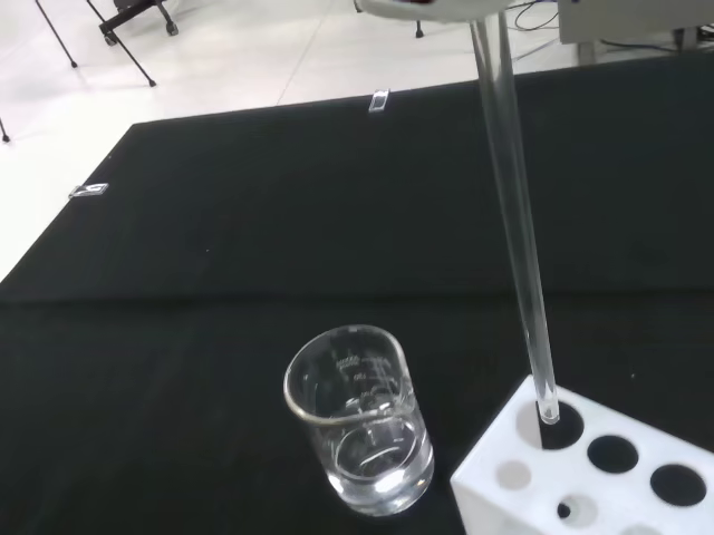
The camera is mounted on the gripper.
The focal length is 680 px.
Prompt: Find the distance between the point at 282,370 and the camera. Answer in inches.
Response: Estimated at 20.2 in.

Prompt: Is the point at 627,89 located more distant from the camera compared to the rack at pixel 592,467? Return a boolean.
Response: true

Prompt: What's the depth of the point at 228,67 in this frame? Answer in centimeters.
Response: It's roughly 290.6 cm from the lens.

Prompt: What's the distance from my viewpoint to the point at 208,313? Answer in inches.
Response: Around 23.0 in.

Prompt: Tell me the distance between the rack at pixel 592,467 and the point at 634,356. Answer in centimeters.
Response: Close to 16.6 cm.

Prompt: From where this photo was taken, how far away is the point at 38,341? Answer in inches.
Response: It's roughly 24.1 in from the lens.

